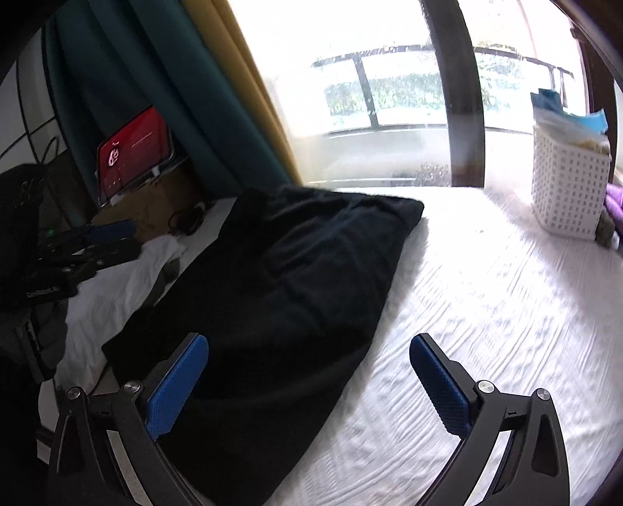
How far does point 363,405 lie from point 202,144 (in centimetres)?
47.8

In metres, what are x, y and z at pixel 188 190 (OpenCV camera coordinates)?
(-0.258, -0.165, 0.451)

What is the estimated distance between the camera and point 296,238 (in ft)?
0.78

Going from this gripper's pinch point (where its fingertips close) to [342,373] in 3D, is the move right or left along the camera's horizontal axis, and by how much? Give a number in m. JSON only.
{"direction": "right", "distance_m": 0.023}

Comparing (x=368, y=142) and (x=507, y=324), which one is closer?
(x=507, y=324)

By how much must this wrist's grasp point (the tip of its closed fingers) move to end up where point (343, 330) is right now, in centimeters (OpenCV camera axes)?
(2.5, 1.1, 4.6)

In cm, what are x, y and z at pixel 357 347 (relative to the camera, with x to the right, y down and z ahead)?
(3.6, 5.9, 16.9)

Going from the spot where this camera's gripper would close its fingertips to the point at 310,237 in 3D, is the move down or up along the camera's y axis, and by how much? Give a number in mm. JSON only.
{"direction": "up", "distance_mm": 65}

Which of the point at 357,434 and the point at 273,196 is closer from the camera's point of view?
the point at 357,434

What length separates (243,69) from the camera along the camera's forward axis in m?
0.25

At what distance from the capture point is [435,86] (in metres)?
0.26

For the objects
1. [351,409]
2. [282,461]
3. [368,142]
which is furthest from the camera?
[368,142]

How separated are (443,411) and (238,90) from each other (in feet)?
1.36

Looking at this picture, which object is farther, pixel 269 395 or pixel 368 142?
pixel 368 142

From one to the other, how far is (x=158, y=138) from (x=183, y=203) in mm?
157

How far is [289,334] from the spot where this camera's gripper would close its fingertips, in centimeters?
5.8

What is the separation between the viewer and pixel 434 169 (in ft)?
1.21

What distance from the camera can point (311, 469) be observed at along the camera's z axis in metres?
0.11

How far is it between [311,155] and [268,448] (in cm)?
44.4

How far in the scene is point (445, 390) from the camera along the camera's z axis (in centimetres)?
7.2

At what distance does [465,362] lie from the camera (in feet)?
0.47

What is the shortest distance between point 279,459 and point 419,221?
0.29 meters

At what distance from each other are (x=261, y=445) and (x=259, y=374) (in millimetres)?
56

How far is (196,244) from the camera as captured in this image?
0.39 meters

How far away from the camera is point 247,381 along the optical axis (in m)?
0.16

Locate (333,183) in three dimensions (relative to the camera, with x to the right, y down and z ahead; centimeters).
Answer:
(4.8, -16.4, 44.3)

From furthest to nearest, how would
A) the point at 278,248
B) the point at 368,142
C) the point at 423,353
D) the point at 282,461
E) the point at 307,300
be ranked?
1. the point at 368,142
2. the point at 278,248
3. the point at 307,300
4. the point at 282,461
5. the point at 423,353
